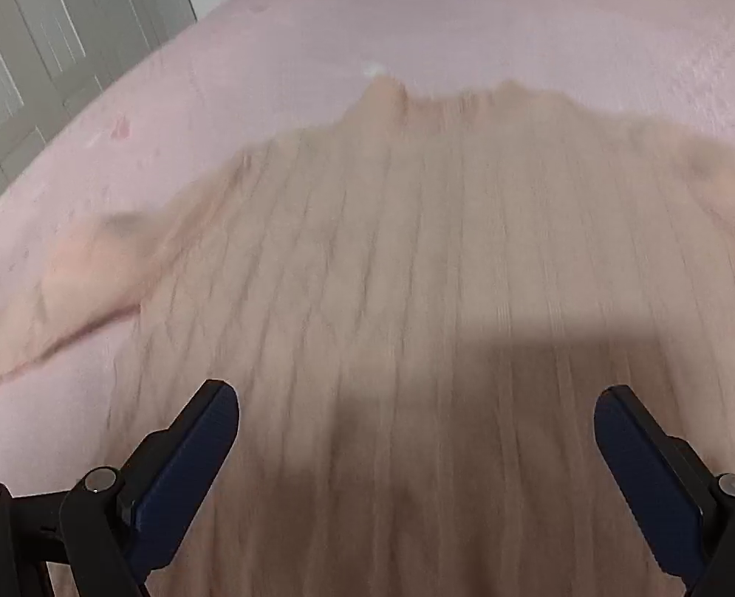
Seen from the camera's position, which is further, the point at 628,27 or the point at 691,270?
the point at 628,27

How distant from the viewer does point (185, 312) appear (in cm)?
26.3

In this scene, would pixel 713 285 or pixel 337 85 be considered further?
pixel 337 85

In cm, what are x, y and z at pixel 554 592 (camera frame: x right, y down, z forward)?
(6.0, 10.4, 12.4)

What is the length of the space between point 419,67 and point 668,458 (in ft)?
1.501

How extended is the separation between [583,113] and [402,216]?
168mm

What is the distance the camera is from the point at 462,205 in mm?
264

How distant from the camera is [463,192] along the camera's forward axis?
27.2cm

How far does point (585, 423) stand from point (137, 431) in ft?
0.706

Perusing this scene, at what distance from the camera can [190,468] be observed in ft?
0.284

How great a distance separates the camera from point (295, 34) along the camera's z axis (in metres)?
0.643

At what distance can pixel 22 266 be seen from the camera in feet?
1.283

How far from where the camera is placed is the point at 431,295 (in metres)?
0.223

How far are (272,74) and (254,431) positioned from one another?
1.577 ft

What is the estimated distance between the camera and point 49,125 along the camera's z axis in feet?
4.395

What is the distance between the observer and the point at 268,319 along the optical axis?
0.241m

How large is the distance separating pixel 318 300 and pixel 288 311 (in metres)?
0.017

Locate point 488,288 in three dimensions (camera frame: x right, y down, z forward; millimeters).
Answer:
(59, -4, 217)

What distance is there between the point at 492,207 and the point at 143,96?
67.2 cm

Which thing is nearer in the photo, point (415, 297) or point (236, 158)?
point (415, 297)

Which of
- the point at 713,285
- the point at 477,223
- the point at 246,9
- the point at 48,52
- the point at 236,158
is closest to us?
the point at 713,285

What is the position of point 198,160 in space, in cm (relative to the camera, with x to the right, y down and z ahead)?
(-17.0, -13.2, 41.5)

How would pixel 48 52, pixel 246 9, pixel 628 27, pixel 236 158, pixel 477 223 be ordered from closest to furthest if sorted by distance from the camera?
1. pixel 477 223
2. pixel 236 158
3. pixel 628 27
4. pixel 246 9
5. pixel 48 52
